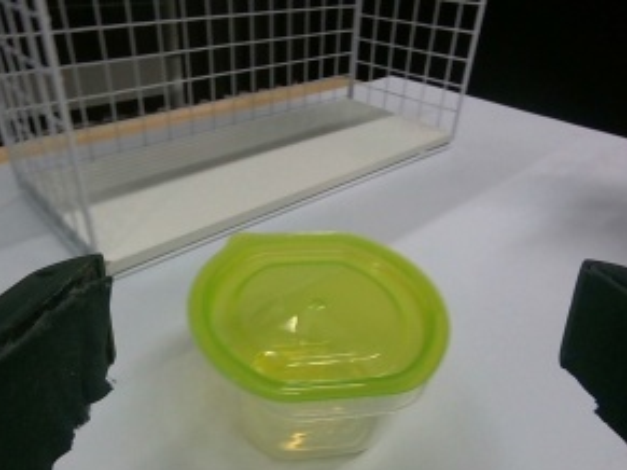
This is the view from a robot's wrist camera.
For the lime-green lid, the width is 102 mm.
